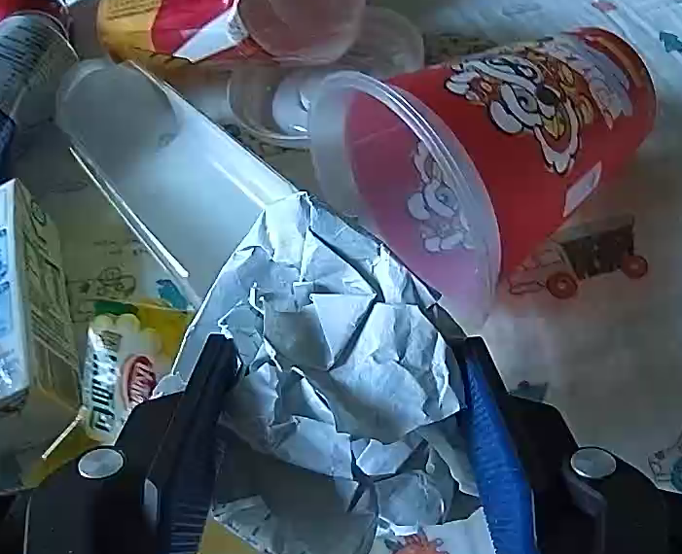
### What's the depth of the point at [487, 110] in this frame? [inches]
About 6.3 inches.

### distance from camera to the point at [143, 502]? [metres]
About 0.073 metres.

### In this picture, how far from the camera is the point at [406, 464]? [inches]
About 4.2 inches.

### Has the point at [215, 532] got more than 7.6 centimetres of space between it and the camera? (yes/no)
Yes.

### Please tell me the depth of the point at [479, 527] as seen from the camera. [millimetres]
About 175 millimetres.

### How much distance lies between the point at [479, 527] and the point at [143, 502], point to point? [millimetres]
About 132 millimetres.

